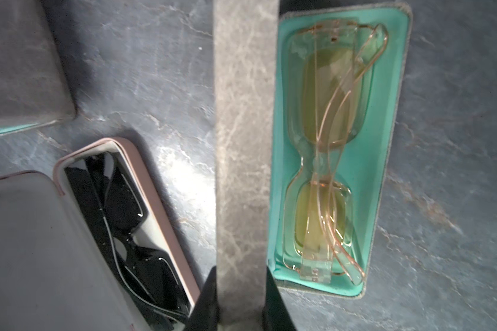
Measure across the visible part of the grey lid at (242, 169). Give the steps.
Physical size ≈ 1.6 cm
Endpoints: (216, 169), (270, 171)
Size in pixels = sqrt((270 - 216)^2 + (171 - 169)^2) = 54 px
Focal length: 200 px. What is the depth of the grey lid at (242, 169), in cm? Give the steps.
Distance = focal length * physical size / size in pixels = 200 * 1.6 / 54 = 5.9 cm
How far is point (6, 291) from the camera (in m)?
0.109
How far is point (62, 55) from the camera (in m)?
0.144
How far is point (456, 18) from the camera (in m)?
0.109
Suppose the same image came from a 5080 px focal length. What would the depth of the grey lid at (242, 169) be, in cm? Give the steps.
Distance = focal length * physical size / size in pixels = 5080 * 1.6 / 54 = 150.5 cm
